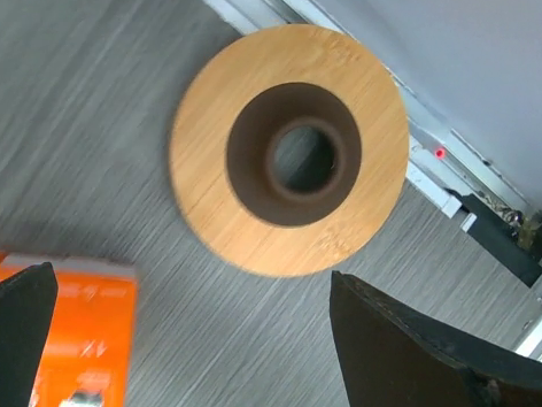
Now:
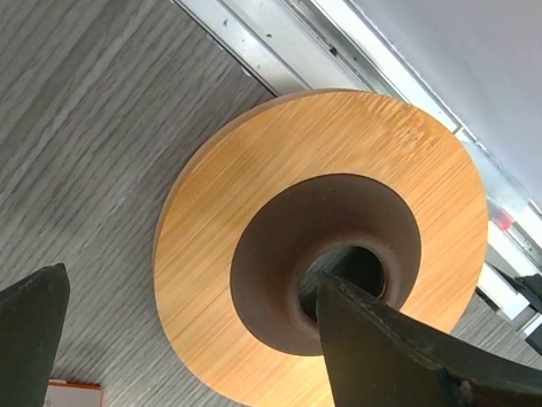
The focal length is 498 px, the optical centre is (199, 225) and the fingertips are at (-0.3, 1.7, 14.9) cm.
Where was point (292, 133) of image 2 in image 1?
[259, 55]
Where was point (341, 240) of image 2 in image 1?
[301, 122]
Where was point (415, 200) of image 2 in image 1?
[351, 101]
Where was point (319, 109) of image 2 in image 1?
[276, 37]
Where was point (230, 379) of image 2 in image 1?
[232, 246]
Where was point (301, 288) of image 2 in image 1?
[277, 162]
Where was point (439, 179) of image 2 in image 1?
[365, 86]
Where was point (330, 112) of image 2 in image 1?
[283, 39]
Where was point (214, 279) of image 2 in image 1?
[215, 162]
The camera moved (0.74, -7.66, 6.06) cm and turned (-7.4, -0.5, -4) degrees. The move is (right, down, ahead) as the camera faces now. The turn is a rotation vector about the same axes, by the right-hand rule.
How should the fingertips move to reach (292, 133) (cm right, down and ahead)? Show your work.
In image 1: (259, 55)
Lens distortion: small
Without the rotation = (259, 55) rotated by (7.4, 0.5, 4) degrees = (282, -16)
Disparity in y = -16 - 133 = -149 px
Pixels from centre = -16 - 225 = -241 px
Depth = (focal length * move down - pixels from centre * move ahead) / disparity = (498 * (-7.66) - (-241) * 6.06) / (-149) = (-3814.68 - (-1460.46)) / (-149) = -2354.22 / (-149) = 15.8 cm
Right of the camera = (x - centre x) * depth / focal length = (292 - 199) * 15.8 / 498 = 3.0 cm
Down from the camera = (y - centre y) * depth / focal length = (133 - 225) * 15.8 / 498 = -2.9 cm
From the fingertips = (right, down, depth) - fingertips = (3.0, -2.9, 15.8) - (-0.3, 1.7, 14.9) = (3.3, -4.6, 0.9) cm
Between the fingers? no
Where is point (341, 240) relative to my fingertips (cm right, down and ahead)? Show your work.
In image 1: (301, 122)
Lens distortion: small
Without the rotation = (301, 122) rotated by (7.4, 0.5, 4) degrees = (319, 60)
Disparity in y = 60 - 240 = -180 px
Pixels from centre = 60 - 225 = -165 px
Depth = (focal length * move down - pixels from centre * move ahead) / disparity = (498 * (-7.66) - (-165) * 6.06) / (-180) = (-3814.68 - (-999.9)) / (-180) = -2814.78 / (-180) = 15.6 cm
Right of the camera = (x - centre x) * depth / focal length = (341 - 199) * 15.6 / 498 = 4.4 cm
Down from the camera = (y - centre y) * depth / focal length = (240 - 225) * 15.6 / 498 = 0.5 cm
From the fingertips = (right, down, depth) - fingertips = (4.4, 0.5, 15.6) - (-0.3, 1.7, 14.9) = (4.7, -1.2, 0.7) cm
Between the fingers? maybe
